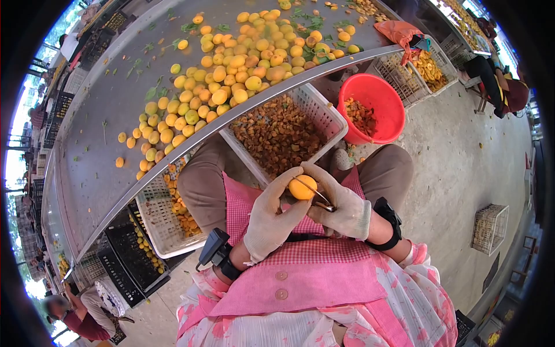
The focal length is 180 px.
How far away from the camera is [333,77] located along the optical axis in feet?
2.691

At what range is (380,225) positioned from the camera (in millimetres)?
235

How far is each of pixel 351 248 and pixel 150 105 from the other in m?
0.660

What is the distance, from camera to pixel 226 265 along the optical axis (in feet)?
0.844

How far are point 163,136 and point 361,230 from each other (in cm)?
53.0

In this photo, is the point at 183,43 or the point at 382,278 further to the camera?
the point at 183,43

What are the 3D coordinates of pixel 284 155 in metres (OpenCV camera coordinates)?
(0.036, -0.125, 0.769)

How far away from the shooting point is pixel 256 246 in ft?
0.813

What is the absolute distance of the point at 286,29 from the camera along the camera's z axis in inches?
15.52

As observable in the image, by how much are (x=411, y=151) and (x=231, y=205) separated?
1022 millimetres

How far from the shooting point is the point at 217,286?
264 mm

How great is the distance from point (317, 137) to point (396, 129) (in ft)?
1.173

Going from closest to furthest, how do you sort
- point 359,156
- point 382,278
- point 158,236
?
point 382,278
point 158,236
point 359,156

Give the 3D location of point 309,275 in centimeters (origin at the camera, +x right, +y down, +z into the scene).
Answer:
(4.6, 12.7, 22.2)

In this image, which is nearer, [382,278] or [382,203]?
[382,278]

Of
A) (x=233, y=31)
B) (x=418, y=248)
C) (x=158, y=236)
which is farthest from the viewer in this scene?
(x=158, y=236)

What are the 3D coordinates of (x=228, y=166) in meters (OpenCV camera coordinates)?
(-0.232, -0.088, 0.847)

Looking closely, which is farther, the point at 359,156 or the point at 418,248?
the point at 359,156

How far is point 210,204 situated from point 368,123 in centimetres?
80.5

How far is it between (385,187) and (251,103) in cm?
38.6

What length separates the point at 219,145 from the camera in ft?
2.139

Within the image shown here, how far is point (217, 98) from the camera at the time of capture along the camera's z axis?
0.391 m

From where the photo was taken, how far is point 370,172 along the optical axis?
0.438 metres
